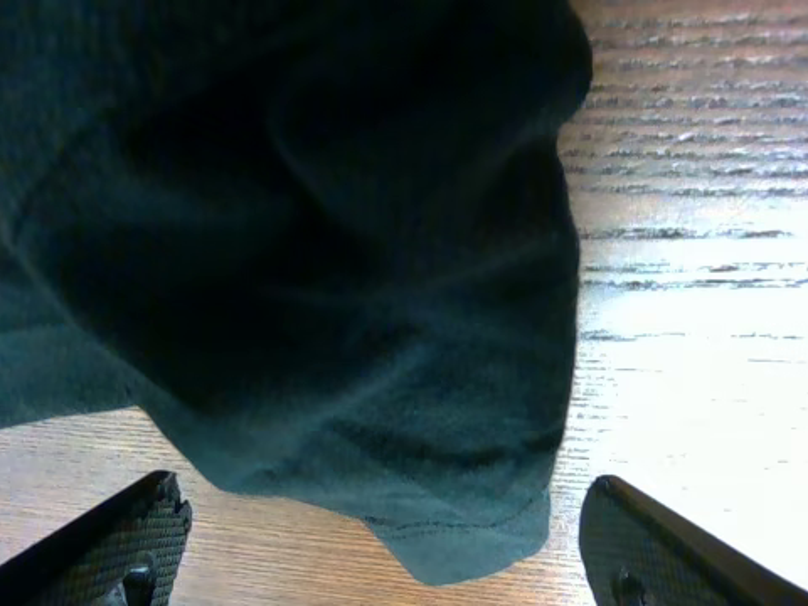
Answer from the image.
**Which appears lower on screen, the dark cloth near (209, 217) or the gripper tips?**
The gripper tips.

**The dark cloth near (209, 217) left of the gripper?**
Yes.

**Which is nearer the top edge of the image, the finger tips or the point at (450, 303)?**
The point at (450, 303).

